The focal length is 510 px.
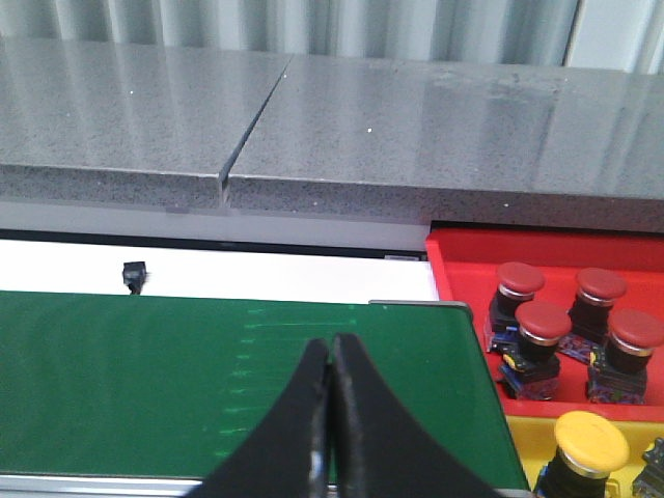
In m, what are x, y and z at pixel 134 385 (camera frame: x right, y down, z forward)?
(-0.117, 0.089, 0.310)

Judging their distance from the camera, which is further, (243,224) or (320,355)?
(243,224)

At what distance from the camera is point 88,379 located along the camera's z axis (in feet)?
1.029

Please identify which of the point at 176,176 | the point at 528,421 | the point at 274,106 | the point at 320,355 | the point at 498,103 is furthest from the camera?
the point at 498,103

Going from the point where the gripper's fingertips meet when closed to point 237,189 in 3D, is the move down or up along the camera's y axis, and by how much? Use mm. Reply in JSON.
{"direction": "up", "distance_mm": 81}

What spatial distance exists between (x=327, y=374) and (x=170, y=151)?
0.512m

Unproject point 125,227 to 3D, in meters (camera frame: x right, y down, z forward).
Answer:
(-0.226, -0.010, 0.570)

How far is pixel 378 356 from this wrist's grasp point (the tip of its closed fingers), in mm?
229

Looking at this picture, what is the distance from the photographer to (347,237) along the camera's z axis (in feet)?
1.842

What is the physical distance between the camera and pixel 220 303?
378mm

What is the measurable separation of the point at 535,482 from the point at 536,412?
0.048 m

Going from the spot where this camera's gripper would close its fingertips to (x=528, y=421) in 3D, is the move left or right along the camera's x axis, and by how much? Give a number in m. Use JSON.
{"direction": "right", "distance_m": 0.131}

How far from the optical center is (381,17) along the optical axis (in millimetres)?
1026

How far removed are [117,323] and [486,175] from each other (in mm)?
382

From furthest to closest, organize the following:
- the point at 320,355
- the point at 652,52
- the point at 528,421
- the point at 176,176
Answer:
the point at 652,52
the point at 176,176
the point at 528,421
the point at 320,355

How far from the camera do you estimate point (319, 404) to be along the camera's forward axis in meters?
0.084

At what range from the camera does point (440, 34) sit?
102.3 cm

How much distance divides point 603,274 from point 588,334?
1.98 inches

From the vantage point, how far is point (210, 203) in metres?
0.531

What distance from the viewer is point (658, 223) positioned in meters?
0.519

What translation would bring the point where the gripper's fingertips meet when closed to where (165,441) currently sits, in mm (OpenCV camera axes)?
(-91, 78, 161)

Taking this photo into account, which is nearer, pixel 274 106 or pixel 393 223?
pixel 393 223

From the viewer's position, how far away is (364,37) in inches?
40.61

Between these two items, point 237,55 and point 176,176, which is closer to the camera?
point 176,176

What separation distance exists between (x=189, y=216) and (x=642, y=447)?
0.449 m

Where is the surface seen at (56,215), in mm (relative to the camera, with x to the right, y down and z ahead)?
(-298, -24, 563)

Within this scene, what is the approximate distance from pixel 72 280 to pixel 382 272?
315 millimetres
